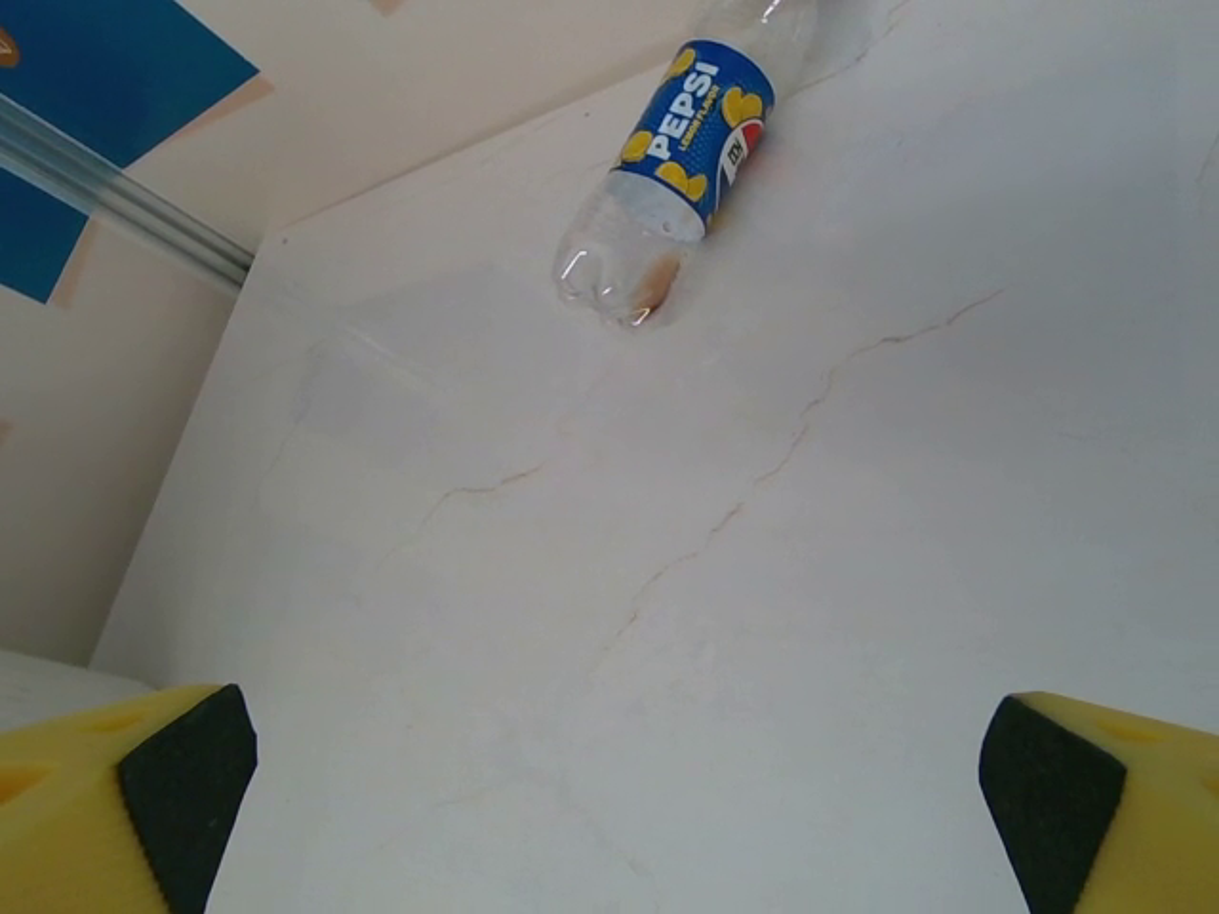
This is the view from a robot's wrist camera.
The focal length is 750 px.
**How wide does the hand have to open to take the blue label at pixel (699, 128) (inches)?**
~2.1 in.

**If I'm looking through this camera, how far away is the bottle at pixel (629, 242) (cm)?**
~35.5 cm.

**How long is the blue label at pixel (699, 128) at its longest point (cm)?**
~7.5 cm.

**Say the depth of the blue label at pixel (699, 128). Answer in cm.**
~35.3 cm.

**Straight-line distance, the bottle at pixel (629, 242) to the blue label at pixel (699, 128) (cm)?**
~6.3 cm.

